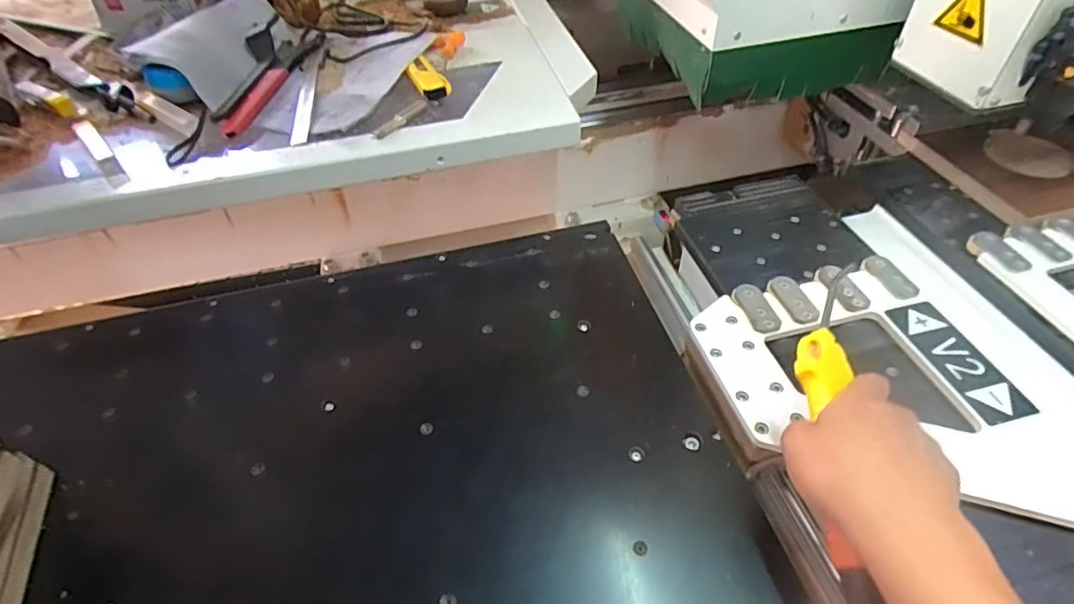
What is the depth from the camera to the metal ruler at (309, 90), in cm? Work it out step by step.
Edges: (315, 52), (297, 146)
Real size across the view ≈ 10.9 cm
Size in pixels = √((315 − 297)² + (146 − 52)²) = 96 px
Focal length ≈ 560 px
Distance from the camera = focal length × real size ÷ size in pixels = 560 × 10.9 ÷ 96 = 63.6 cm
